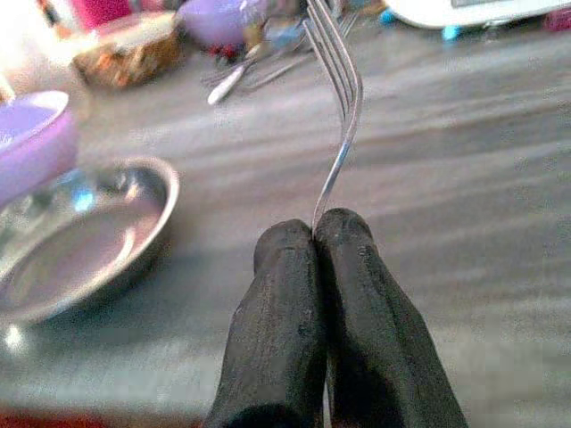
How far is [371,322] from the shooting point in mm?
61

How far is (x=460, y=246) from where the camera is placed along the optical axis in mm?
173

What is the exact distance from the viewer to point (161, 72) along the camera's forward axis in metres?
0.523

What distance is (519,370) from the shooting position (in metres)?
0.125

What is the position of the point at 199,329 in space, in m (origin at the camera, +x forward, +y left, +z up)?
(0.164, 0.039, -0.055)

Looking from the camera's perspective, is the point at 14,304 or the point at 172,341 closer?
the point at 172,341

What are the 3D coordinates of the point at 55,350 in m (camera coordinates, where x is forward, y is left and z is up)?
(0.171, 0.109, -0.067)

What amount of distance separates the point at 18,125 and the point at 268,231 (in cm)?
32.8

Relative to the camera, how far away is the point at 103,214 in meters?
0.243

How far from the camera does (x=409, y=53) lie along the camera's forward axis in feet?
1.311

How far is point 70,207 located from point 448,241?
9.53 inches

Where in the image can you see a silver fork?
(353,109)

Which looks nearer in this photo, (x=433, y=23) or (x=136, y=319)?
(x=136, y=319)

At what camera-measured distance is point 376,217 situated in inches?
7.89

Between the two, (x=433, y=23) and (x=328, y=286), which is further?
(x=433, y=23)

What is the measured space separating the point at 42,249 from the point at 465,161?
0.274m

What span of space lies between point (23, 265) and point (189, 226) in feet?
0.342

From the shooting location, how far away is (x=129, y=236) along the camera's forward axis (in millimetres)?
220
